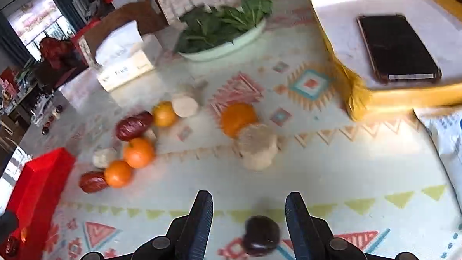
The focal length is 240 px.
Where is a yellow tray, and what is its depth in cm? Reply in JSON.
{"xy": [359, 96], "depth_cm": 17.3}
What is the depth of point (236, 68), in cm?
33.4
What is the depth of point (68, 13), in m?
4.42
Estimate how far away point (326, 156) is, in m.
0.19
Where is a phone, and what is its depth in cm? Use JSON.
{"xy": [396, 48], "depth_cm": 22.6}
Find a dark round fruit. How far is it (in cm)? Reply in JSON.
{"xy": [262, 234], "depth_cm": 14.5}
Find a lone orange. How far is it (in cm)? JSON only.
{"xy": [237, 118], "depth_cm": 21.8}
